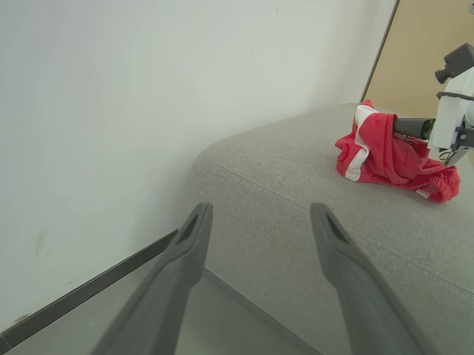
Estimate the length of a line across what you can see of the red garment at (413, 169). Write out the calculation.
True size ≈ 18.4 cm
Edge pixels: (349, 134), (457, 193)
Size in pixels = √((457 - 349)² + (193 - 134)²) = 123 px
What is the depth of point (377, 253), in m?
0.307
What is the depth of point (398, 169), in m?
0.344
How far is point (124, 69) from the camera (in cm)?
36.6
